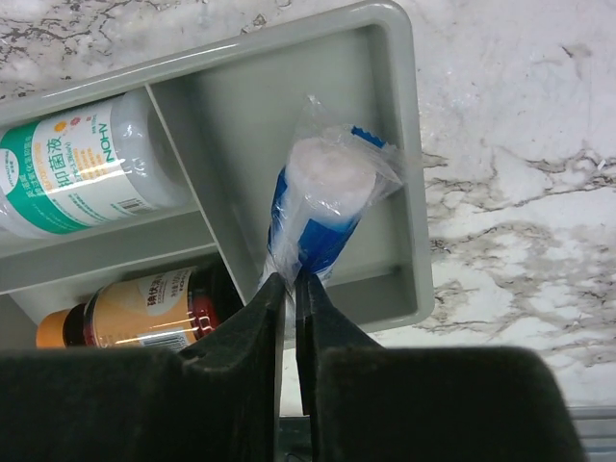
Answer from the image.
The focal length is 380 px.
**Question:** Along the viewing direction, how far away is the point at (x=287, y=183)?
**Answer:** approximately 13.0 centimeters

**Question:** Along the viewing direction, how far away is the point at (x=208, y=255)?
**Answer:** approximately 20.1 centimeters

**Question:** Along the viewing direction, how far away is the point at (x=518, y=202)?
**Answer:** approximately 19.5 centimeters

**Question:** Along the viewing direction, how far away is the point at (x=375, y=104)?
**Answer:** approximately 16.5 centimeters

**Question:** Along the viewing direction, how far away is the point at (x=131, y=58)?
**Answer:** approximately 15.1 centimeters

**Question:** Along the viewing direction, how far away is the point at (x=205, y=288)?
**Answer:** approximately 17.4 centimeters

